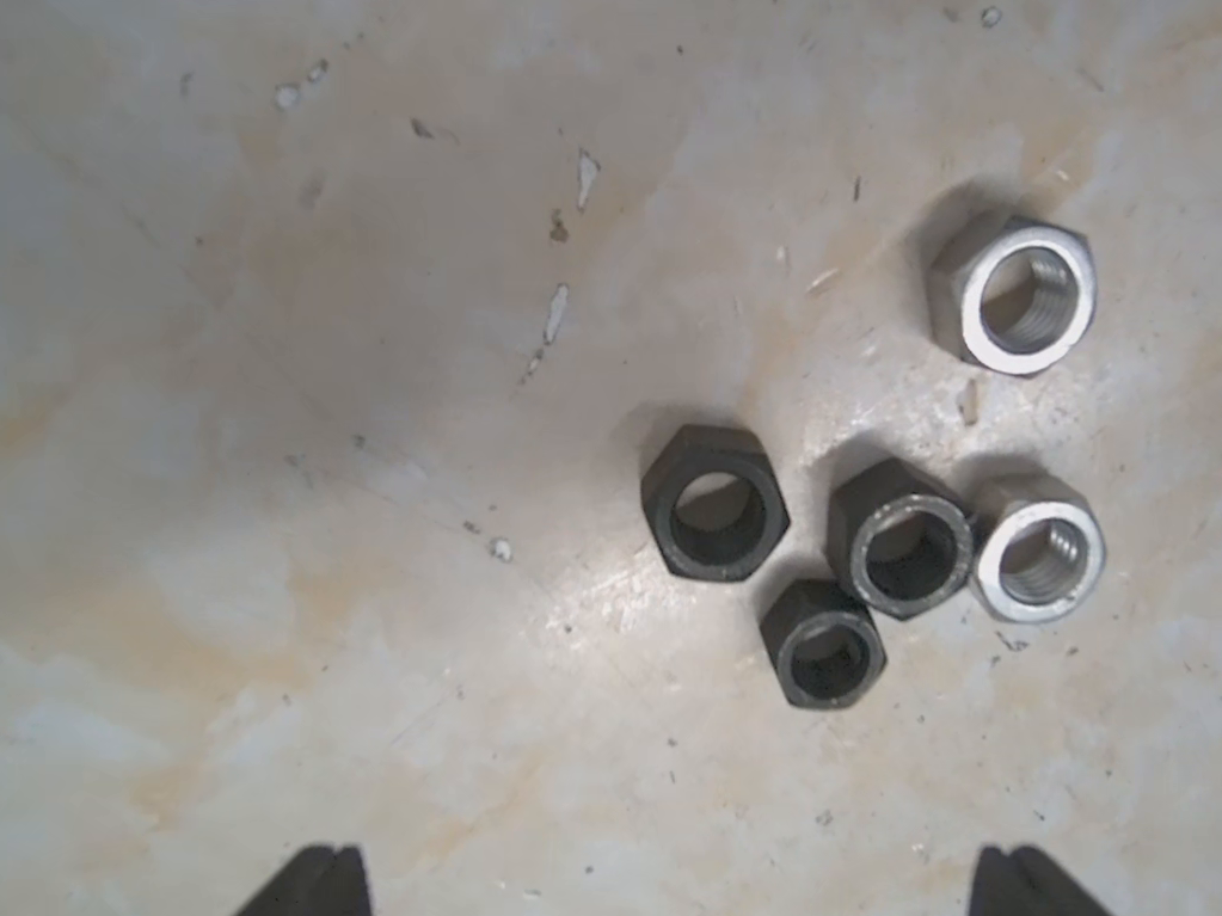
A card covers exactly one half of the image, left or right. Which half must it be if the silver nut at (1005,325) is showing? -> left
If the photo were read like a map with north at the top, which of the silver nut at (1005,325) or the black nut at (718,534) would be further north? -> the silver nut
If the black nut at (718,534) were knocked directly away from the silver nut at (1005,325), would it slide toward the right or left edge of the picture? -> left
